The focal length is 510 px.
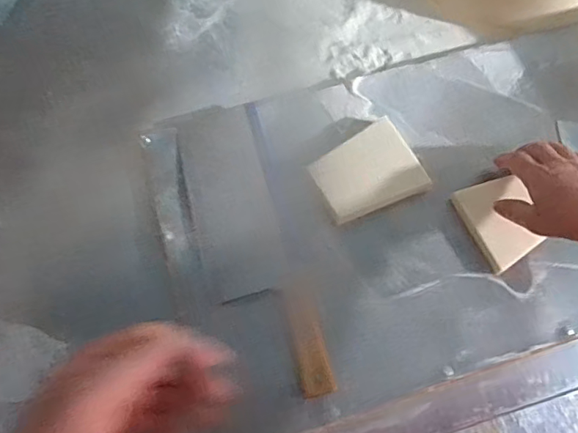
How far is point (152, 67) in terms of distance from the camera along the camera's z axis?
0.629 meters

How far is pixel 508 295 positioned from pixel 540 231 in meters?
0.089

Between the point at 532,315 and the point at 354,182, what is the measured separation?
0.745ft

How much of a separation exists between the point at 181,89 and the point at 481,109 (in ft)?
1.204

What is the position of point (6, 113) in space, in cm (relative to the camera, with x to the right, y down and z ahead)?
(-33.8, -12.4, 60.5)

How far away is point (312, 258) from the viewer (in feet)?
1.746

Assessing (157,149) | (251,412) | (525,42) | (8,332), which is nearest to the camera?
(8,332)

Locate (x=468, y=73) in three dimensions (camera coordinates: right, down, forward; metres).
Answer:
(0.224, -0.179, 0.622)

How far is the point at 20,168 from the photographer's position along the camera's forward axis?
0.597 m

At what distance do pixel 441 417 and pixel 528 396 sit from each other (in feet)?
0.323

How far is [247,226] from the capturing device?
54.1 centimetres

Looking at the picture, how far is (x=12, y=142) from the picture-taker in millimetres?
603

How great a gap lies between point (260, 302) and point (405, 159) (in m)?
0.216

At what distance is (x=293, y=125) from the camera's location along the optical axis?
0.579 meters

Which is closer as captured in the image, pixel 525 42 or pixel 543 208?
pixel 543 208

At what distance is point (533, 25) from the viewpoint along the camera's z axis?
2.008ft

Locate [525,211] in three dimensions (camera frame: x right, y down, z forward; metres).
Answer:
(0.230, -0.006, 0.494)

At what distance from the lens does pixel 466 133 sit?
0.593 m

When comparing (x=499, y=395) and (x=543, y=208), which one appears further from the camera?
(x=499, y=395)

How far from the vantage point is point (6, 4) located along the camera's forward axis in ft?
2.162

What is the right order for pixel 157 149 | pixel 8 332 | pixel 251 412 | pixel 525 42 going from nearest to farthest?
pixel 8 332
pixel 251 412
pixel 157 149
pixel 525 42

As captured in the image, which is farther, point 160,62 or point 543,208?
point 160,62

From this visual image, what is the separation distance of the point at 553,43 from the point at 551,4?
2.13 inches
